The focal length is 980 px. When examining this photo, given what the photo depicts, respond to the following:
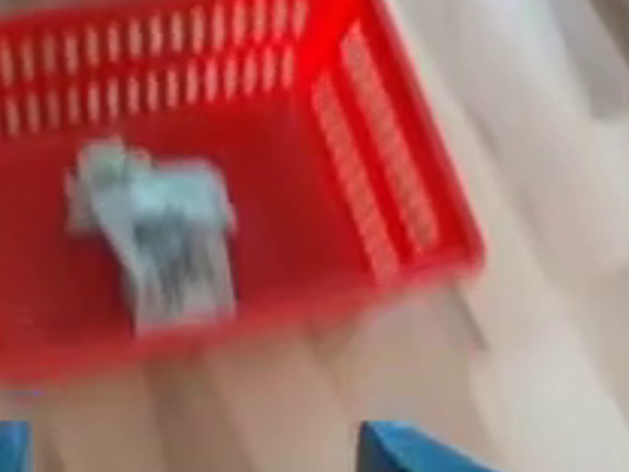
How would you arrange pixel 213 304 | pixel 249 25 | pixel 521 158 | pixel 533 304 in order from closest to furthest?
pixel 213 304
pixel 249 25
pixel 533 304
pixel 521 158

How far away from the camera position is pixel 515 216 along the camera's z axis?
36.7cm

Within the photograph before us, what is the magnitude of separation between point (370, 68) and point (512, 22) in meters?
0.10

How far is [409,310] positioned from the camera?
1.122 feet

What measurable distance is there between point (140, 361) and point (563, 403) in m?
0.14

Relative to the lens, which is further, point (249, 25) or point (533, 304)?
point (533, 304)

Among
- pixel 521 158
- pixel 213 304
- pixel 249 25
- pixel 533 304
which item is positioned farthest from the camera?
pixel 521 158

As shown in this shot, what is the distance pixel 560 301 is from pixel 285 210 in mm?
98

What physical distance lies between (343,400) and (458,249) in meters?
0.06

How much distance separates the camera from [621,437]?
338 millimetres

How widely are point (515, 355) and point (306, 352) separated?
0.07 m

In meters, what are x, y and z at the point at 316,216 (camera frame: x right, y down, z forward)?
(-0.001, -0.006, 0.345)

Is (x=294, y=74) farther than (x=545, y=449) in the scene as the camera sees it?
Yes

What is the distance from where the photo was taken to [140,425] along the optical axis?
0.30 meters

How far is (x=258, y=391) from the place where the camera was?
31.7 cm

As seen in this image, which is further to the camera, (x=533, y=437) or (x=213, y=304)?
(x=533, y=437)

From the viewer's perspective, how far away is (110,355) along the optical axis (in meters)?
0.26

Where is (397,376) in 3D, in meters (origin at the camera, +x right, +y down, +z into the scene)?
(0.026, 0.046, 0.330)

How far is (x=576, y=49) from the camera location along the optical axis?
40.6 centimetres

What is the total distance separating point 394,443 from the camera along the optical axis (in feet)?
0.34

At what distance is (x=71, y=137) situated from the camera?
13.25 inches

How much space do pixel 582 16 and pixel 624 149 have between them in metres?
0.06

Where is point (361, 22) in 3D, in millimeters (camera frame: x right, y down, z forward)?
(13, -68, 328)
